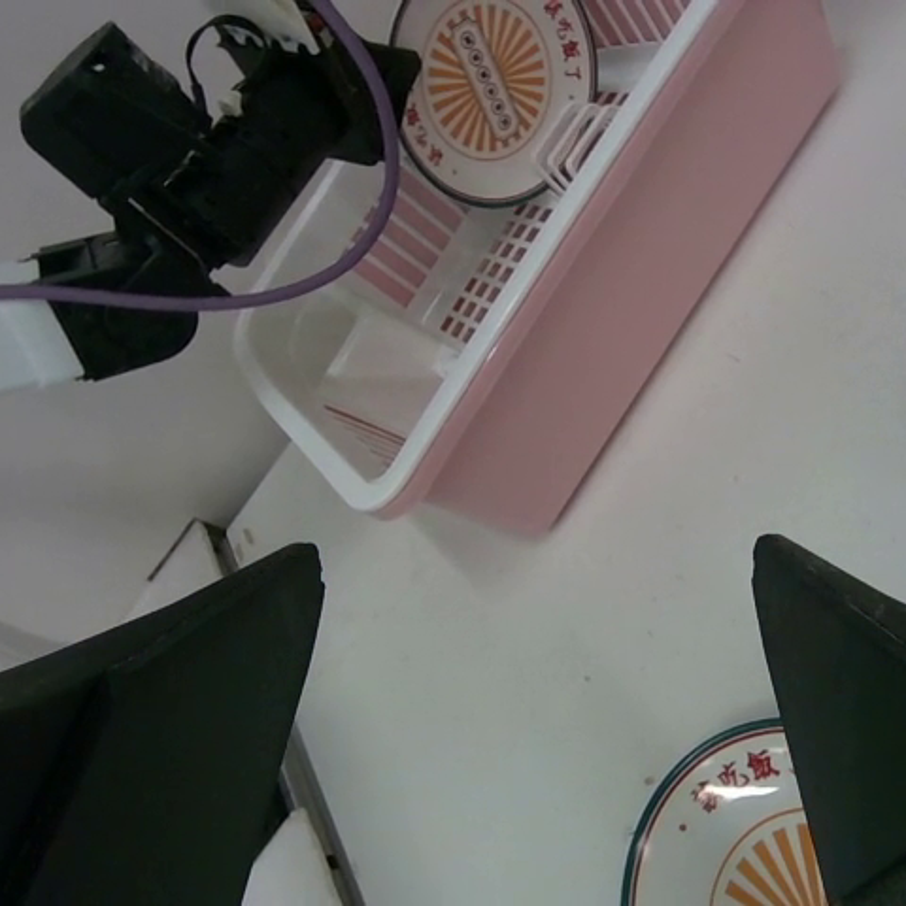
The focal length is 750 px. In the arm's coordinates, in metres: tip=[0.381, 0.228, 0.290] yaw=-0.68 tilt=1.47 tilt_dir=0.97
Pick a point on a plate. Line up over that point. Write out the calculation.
Plate: pixel (723, 831)
Where the gripper would land: (888, 759)
Gap right in the image ≈ -0.081 m
Gap up in the image ≈ -0.023 m
Image right, in the arm's axes = (cos(yaw), sin(yaw)) = (cos(-0.68), sin(-0.68)) = (0.778, -0.629)
Image up, in the arm's axes = (-sin(yaw), cos(yaw)) = (0.629, 0.778)
Move = gap right × image right + gap up × image up = -0.081 × (0.778, -0.629) + (-0.023) × (0.629, 0.778) = (-0.077, 0.033) m
Goal = tip + move = (0.381, 0.228) + (-0.077, 0.033) = (0.304, 0.261) m
Length of the move = √((-0.077)² + 0.033²) = 0.084 m
Lined up already (within 0.02 m)? 0.084 ≥ 0.02, so no
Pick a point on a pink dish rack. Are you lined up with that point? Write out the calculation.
Pink dish rack: pixel (459, 376)
Where the gripper would land: (888, 759)
Gap right in the image ≈ -0.131 m
Gap up in the image ≈ 0.176 m
Image right, in the arm's axes = (cos(yaw), sin(yaw)) = (cos(-0.68), sin(-0.68)) = (0.778, -0.629)
Image up, in the arm's axes = (-sin(yaw), cos(yaw)) = (0.629, 0.778)
Move = gap right × image right + gap up × image up = -0.131 × (0.778, -0.629) + 0.176 × (0.629, 0.778) = (0.009, 0.219) m
Goal = tip + move = (0.381, 0.228) + (0.009, 0.219) = (0.390, 0.447) m
Length of the move = √(0.009² + 0.219²) = 0.219 m
Lined up (within 0.02 m)? 0.219 ≥ 0.02, so no
